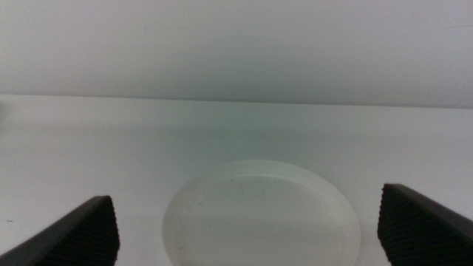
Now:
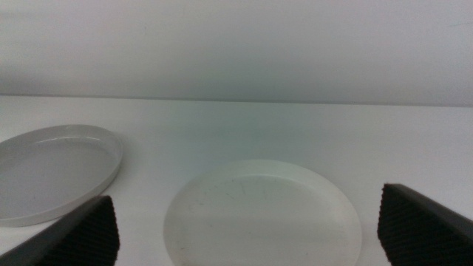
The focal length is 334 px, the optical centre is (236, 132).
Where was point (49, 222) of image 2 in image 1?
[49, 222]
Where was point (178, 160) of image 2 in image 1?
[177, 160]
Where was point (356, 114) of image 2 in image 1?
[356, 114]
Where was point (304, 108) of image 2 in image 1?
[303, 107]
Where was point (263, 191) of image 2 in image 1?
[262, 190]
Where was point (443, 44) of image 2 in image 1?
[443, 44]
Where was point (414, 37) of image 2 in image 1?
[415, 37]
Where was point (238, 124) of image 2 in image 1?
[237, 124]
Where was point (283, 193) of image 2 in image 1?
[282, 193]
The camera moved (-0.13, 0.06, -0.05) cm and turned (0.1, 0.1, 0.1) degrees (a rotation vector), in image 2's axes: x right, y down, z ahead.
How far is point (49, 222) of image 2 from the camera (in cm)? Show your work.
Same point in image 1: (49, 222)
Lens distortion: small
Without the rotation = (49, 222) rotated by (-0.1, -0.1, -0.1) degrees = (48, 223)
Shift in x = 48 - 49 = -1 px, too small to triangulate
Depth by eye ≈ 34.0 cm
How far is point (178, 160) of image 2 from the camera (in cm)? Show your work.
Same point in image 1: (177, 160)
Lens distortion: small
Without the rotation = (177, 160) rotated by (-0.1, -0.1, -0.1) degrees = (176, 161)
Shift in x = 176 - 178 = -2 px, too small to triangulate
Depth by eye ≈ 43.4 cm
